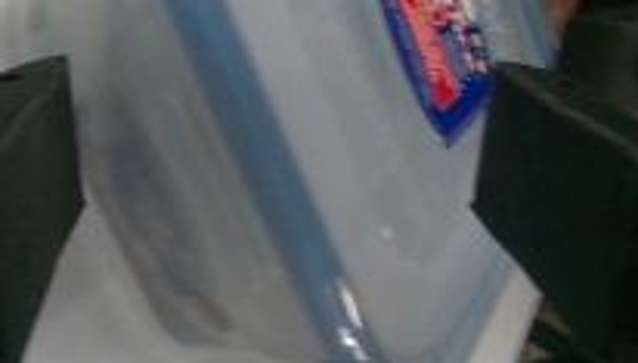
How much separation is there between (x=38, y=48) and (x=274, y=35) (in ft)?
0.162

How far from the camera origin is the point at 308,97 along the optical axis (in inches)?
3.56

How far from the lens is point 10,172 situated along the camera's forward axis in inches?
2.65

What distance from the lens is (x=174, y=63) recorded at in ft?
0.267

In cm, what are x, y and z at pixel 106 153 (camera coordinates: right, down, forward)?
(-3.2, -0.4, 10.0)

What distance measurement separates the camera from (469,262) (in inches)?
4.68

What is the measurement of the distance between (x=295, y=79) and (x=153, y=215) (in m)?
0.034

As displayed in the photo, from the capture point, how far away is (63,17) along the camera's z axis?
0.107 m

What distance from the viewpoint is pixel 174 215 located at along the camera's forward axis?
100mm

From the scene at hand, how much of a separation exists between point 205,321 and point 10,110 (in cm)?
5.3

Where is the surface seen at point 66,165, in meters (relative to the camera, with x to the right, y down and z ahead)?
(-0.034, -0.002, 0.086)

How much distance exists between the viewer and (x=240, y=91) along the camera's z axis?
3.16 inches

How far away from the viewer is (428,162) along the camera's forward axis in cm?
11.2

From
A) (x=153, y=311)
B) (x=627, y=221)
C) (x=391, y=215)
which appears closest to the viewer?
(x=627, y=221)

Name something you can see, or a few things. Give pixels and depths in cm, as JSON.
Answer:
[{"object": "container", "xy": [323, 110], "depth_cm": 9.3}]

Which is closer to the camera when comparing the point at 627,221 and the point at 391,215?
the point at 627,221

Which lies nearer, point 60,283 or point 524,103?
point 524,103

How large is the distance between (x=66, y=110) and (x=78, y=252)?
39 millimetres
